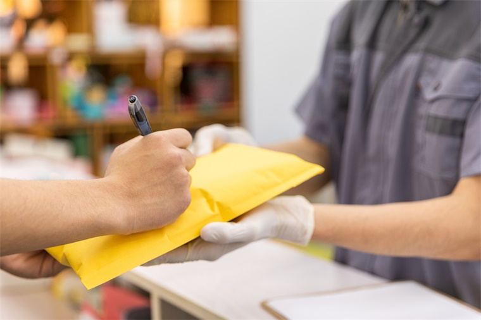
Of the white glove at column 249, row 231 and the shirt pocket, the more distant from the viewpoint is the shirt pocket.
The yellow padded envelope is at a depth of 0.878 meters.
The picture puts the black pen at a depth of 0.829 meters.
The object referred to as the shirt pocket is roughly 0.135 meters long.
